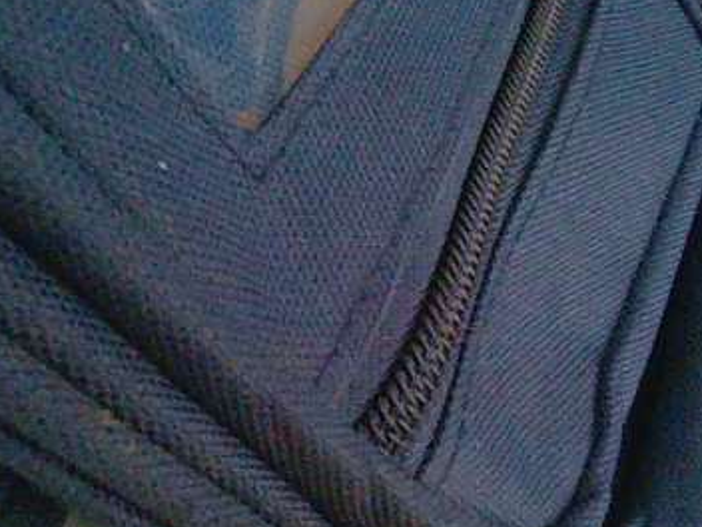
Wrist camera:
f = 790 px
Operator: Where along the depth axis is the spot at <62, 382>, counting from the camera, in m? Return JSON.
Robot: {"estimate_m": 0.060}
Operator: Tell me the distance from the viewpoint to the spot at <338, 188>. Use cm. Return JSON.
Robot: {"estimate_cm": 9.5}
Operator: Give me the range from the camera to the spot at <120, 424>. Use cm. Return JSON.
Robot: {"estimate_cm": 6.3}
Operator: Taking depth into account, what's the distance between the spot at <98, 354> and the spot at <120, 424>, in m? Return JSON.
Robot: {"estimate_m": 0.006}
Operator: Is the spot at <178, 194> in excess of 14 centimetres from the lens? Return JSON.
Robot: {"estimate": false}
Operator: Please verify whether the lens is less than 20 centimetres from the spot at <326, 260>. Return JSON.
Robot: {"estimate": true}
